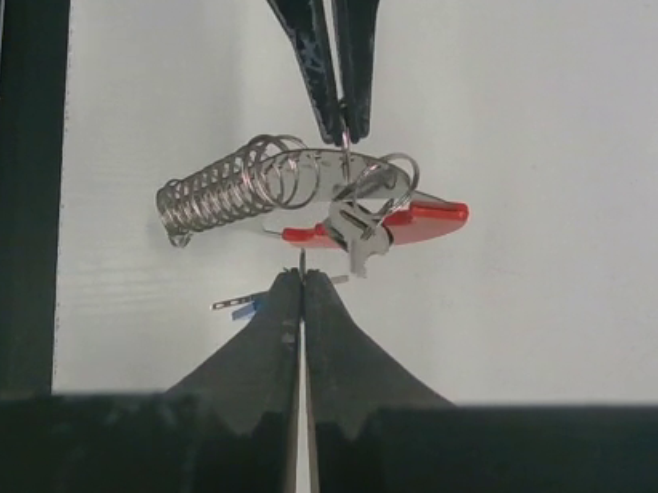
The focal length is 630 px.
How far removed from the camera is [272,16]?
385 mm

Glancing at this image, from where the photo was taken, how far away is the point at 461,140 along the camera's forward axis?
0.416 m

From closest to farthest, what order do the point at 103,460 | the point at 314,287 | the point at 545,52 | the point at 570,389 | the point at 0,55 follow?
the point at 103,460, the point at 314,287, the point at 0,55, the point at 570,389, the point at 545,52

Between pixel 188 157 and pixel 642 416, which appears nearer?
pixel 642 416

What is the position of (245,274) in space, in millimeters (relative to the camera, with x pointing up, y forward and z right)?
(-16, 356, -48)

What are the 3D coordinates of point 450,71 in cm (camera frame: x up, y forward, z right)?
(11.9, 42.1, 8.2)

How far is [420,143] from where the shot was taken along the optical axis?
0.405 m

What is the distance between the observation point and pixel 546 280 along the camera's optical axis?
421 millimetres

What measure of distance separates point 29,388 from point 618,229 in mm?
389

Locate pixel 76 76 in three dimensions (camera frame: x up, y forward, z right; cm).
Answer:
(9.6, 34.1, -14.2)

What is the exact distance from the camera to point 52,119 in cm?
33.4

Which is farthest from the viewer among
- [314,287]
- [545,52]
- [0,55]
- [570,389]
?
[545,52]

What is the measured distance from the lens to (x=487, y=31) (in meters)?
0.436

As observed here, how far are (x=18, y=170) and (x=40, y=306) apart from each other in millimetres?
74

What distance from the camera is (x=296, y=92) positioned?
0.383 m

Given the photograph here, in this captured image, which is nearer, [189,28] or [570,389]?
[189,28]

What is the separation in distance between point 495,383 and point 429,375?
46 mm

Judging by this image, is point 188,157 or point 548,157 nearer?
point 188,157

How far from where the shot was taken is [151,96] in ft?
1.158

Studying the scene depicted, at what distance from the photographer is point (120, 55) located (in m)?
0.351

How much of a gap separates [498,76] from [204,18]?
0.672 feet

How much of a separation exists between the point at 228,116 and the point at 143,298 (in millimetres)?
117

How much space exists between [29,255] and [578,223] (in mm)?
349
